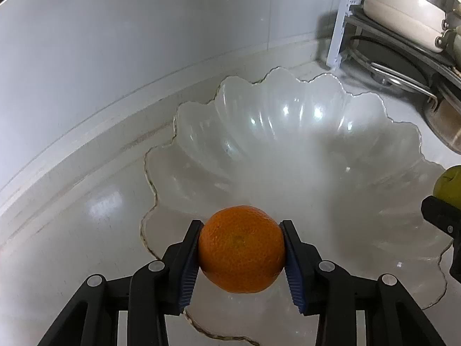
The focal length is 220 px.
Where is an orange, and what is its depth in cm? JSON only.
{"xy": [242, 250], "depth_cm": 8.7}
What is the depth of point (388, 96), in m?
0.34
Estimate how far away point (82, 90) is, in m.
0.18
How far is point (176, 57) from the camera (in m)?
0.23
